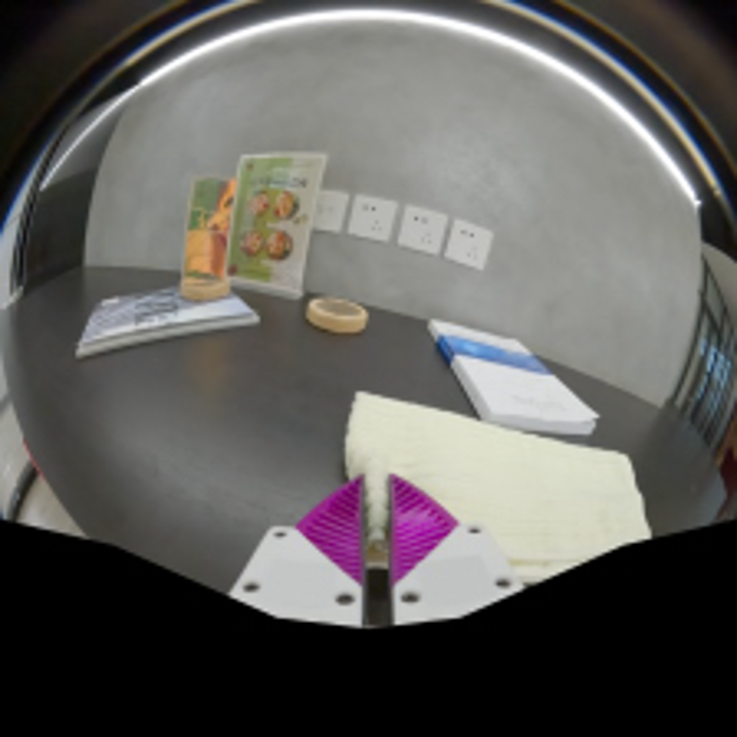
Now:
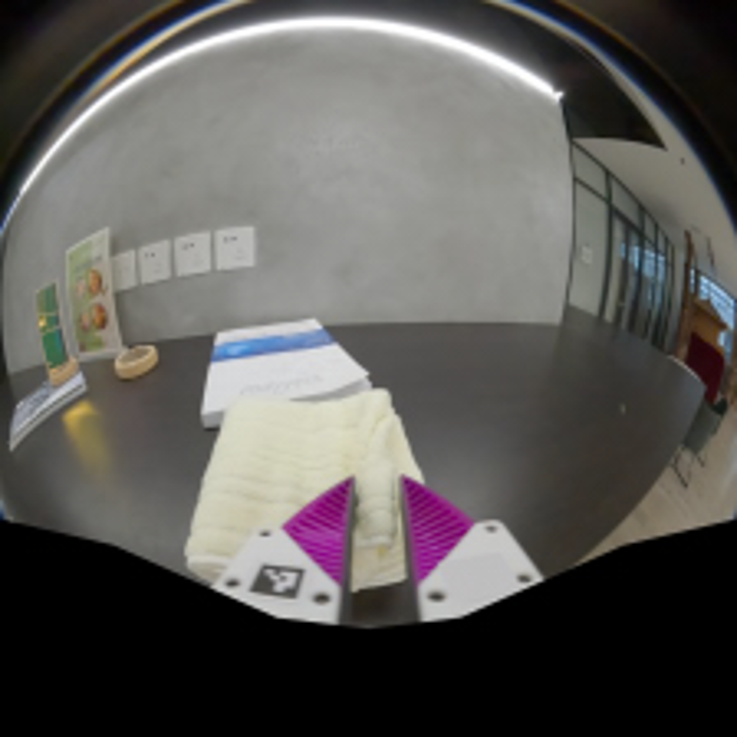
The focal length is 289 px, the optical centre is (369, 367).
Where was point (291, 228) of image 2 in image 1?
[522, 249]
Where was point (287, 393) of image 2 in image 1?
[551, 413]
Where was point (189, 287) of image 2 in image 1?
[405, 261]
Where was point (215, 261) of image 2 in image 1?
[445, 248]
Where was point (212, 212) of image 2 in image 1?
[453, 198]
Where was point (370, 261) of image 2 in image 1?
[570, 306]
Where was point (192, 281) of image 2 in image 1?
[412, 256]
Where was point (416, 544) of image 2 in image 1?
on the gripper
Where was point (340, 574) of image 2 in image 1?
on the gripper
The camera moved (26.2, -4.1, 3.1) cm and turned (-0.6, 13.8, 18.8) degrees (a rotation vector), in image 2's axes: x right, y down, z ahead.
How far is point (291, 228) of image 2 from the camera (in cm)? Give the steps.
Match in image 1: (522, 249)
Lens distortion: too large to triangulate
Depth by eye ≈ 53.5 cm
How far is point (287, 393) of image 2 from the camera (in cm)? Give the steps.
Match in image 1: (551, 413)
Lens distortion: too large to triangulate
Depth by eye ≈ 34.0 cm
